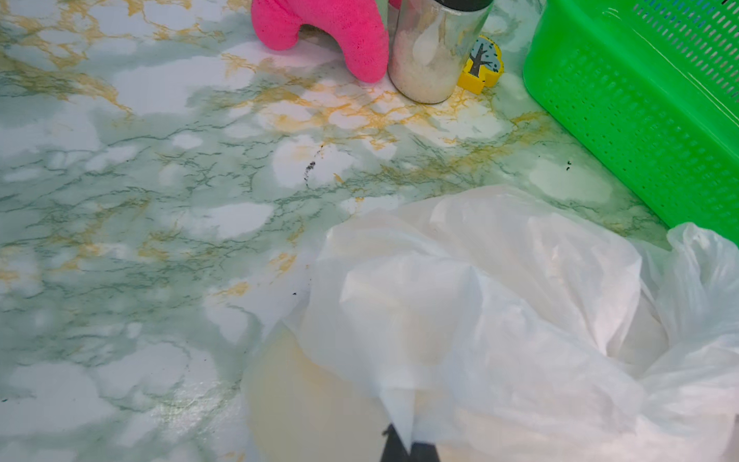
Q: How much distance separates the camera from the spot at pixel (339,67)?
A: 0.310 m
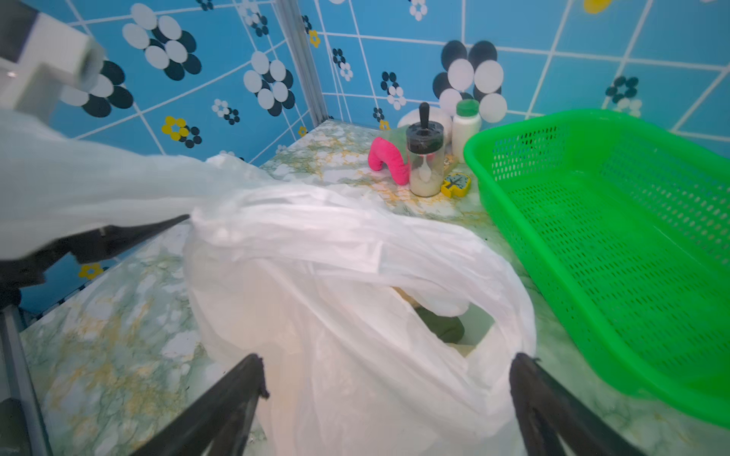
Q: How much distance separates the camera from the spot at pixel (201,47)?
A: 0.534 m
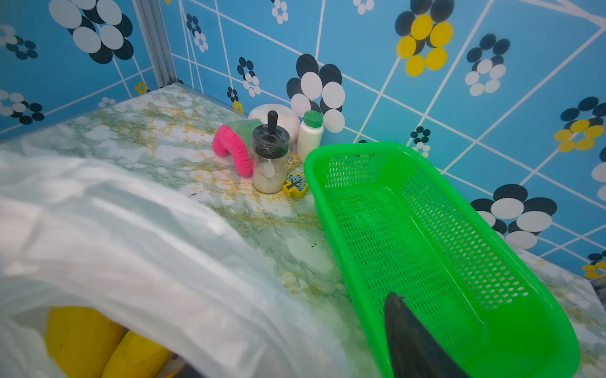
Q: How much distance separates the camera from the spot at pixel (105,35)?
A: 0.487 m
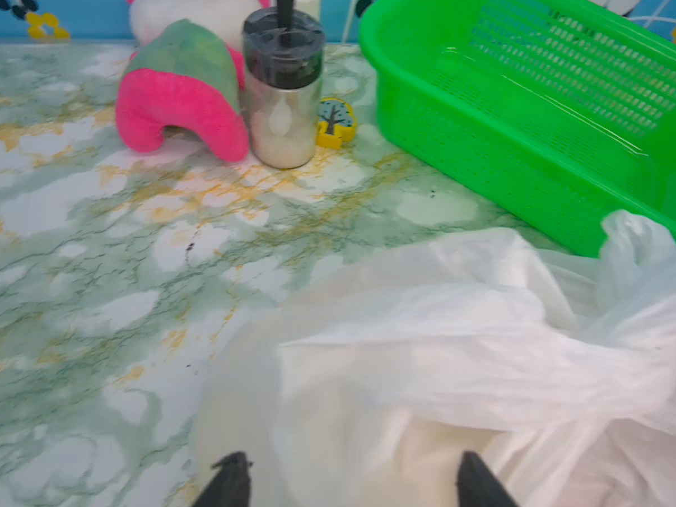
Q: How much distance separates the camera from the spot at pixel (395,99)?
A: 0.351 m
